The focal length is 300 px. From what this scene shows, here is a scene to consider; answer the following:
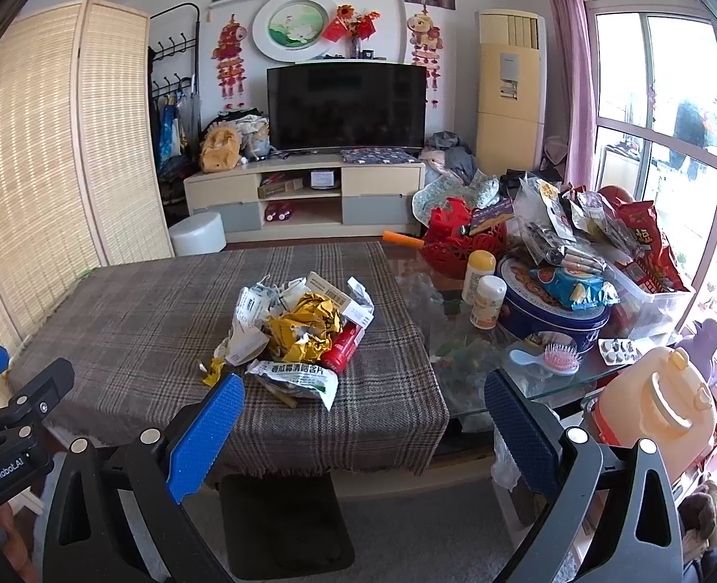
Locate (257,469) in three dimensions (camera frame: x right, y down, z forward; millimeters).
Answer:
(-159, 277, 381)

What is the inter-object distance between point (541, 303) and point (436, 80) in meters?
2.050

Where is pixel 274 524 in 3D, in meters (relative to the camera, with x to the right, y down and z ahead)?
(-0.127, 0.349, 0.328)

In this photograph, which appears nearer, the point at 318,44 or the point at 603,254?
the point at 603,254

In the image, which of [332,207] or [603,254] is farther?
[332,207]

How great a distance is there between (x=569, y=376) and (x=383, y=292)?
0.378 m

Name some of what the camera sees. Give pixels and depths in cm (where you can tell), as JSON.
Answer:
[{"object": "red basket", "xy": [459, 245], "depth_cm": 53.6}, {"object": "pink hairbrush", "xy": [560, 360], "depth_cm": 37.8}, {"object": "orange jug", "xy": [660, 408]}, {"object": "dark stool", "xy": [280, 524], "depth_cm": 32.8}, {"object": "blue tin", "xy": [549, 307], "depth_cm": 41.2}]

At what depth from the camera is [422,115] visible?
1745 millimetres

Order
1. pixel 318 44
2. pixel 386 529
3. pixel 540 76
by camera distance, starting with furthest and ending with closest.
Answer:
pixel 318 44 → pixel 540 76 → pixel 386 529

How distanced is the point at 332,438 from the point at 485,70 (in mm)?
2120

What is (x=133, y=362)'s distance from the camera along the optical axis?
392mm

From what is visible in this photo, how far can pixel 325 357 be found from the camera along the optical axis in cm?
39.3

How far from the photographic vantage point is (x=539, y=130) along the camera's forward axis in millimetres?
1395

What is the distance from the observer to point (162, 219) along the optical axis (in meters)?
1.213

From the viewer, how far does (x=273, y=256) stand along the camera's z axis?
71.4 centimetres

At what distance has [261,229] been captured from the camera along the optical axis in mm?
1742

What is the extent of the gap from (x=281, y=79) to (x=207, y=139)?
25.20 inches

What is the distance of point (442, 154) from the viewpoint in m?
1.753
